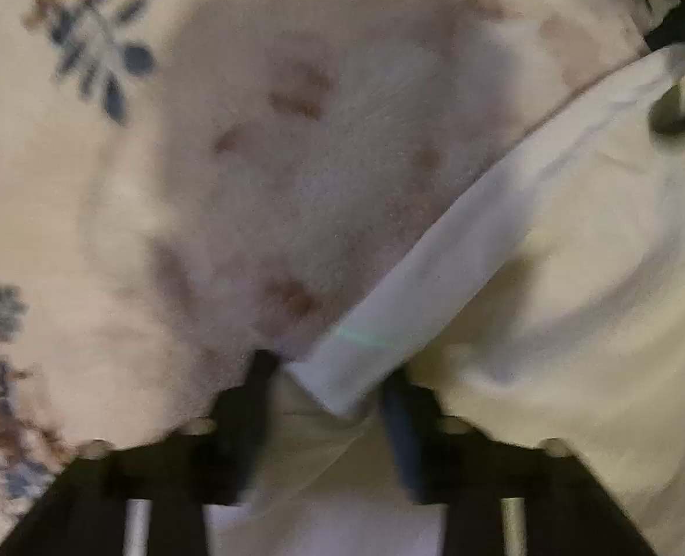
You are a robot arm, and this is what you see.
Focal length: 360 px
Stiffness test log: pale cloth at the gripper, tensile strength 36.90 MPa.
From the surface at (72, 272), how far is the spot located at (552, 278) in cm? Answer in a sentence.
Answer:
The estimated distance from the spot located at (552, 278) to the surface at (72, 272) is 17.9 centimeters.
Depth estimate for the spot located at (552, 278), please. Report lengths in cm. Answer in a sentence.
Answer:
The spot located at (552, 278) lies at roughly 10.3 centimeters from the camera.
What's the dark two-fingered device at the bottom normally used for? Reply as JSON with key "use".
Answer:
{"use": "grasping and holding objects"}
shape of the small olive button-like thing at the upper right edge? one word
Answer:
Round
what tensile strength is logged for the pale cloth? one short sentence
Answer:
The pale cloth's logged tensile strength is 36.90 MPa.
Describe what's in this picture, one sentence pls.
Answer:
Two dark gripper fingers are at the folded edge of a whitish cloth, with a cream floral-patterned fabric bearing a greyish-brown patch behind it.
